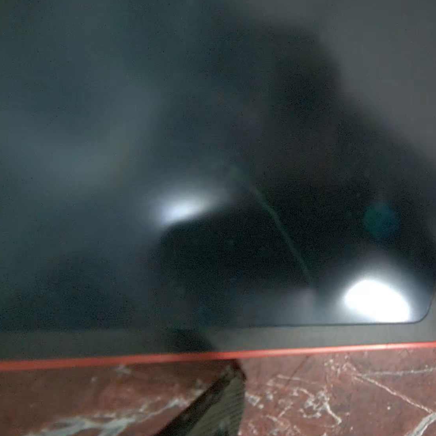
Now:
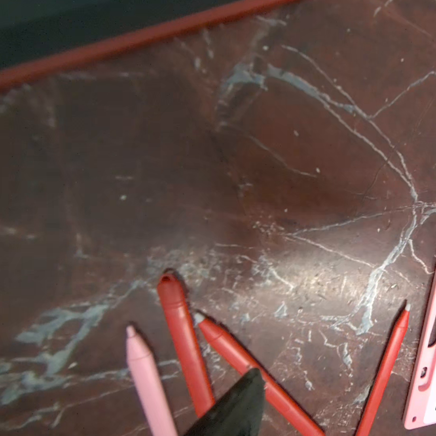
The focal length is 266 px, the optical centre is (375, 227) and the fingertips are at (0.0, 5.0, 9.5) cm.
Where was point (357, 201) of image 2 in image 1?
out of view
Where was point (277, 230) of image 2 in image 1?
[348, 369]
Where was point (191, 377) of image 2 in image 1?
out of view
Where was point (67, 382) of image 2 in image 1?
out of view
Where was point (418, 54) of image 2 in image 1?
out of view
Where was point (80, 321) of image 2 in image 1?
[98, 430]
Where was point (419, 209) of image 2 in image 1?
out of view
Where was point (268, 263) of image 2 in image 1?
[325, 398]
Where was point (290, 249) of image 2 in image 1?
[354, 388]
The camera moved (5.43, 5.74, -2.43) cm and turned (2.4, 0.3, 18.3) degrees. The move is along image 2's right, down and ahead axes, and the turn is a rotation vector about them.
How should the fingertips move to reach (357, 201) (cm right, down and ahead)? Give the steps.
In image 1: out of view, so can't triangulate
Depth: about 14.0 cm
Right of the camera: about -0.9 cm
Down from the camera: about -1.2 cm
From the fingertips = (right, down, depth) - fingertips = (-0.9, -1.2, 14.0) - (0.0, 5.0, 9.5) = (-0.9, -6.2, 4.5) cm
Would closing now pinch that exact spot? no
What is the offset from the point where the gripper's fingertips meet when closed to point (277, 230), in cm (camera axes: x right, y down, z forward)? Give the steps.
In image 1: (348, 369)
Lens distortion: small
Corrected for the turn = (348, 369) rotated by (-2.4, -0.3, -18.3) degrees = (395, 385)
Parallax in y = 385 - 230 = 155 px
Pixels from centre = 385 - 227 = 158 px
Depth = (focal length * move down - pixels from centre * move ahead) / parallax = (266 * 5.74 - 158 * (-2.43)) / 155 = (1526.84 - (-383.94)) / 155 = 1910.78 / 155 = 12.3 cm
Right of the camera = (x - centre x) * depth / focal length = (277 - 375) * 12.3 / 266 = -4.5 cm
Down from the camera = (y - centre y) * depth / focal length = (230 - 227) * 12.3 / 266 = 0.1 cm
From the fingertips = (right, down, depth) - fingertips = (-4.5, 0.1, 12.3) - (0.0, 5.0, 9.5) = (-4.5, -4.9, 2.8) cm
Would closing now pinch that exact spot? no
